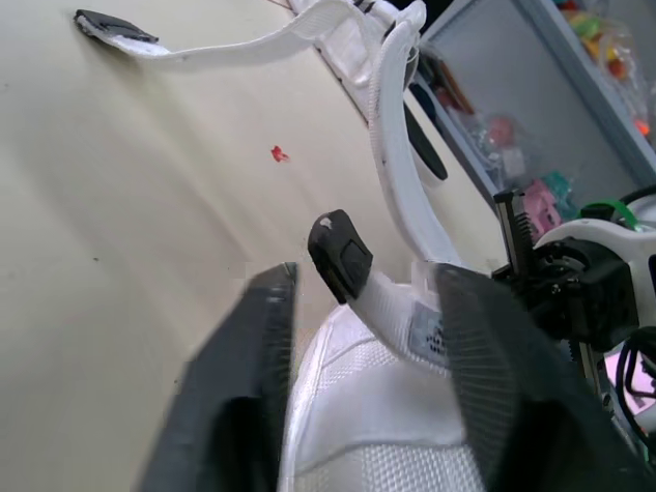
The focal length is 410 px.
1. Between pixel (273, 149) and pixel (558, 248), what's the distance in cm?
15.4 cm.
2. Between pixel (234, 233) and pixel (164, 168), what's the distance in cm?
3.4 cm.
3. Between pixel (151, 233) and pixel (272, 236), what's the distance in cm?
5.7 cm.
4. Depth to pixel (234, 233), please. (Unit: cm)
15.7 cm.
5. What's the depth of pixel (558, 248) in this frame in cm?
20.5 cm.
